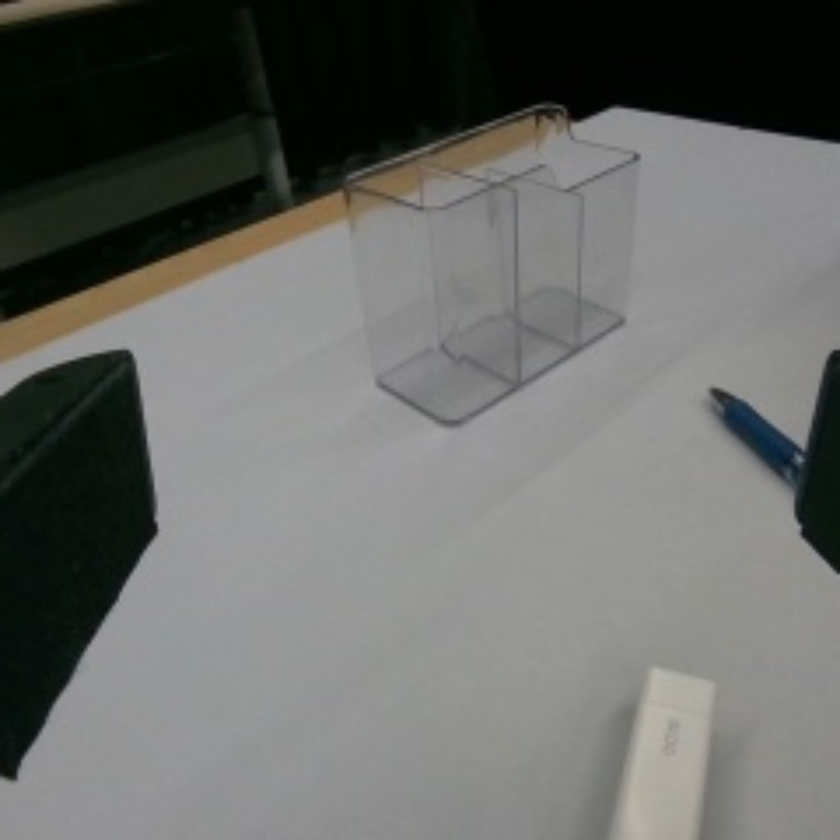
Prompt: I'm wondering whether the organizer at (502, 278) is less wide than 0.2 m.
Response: yes

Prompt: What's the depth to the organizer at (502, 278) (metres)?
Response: The camera is 0.32 m from the organizer at (502, 278).

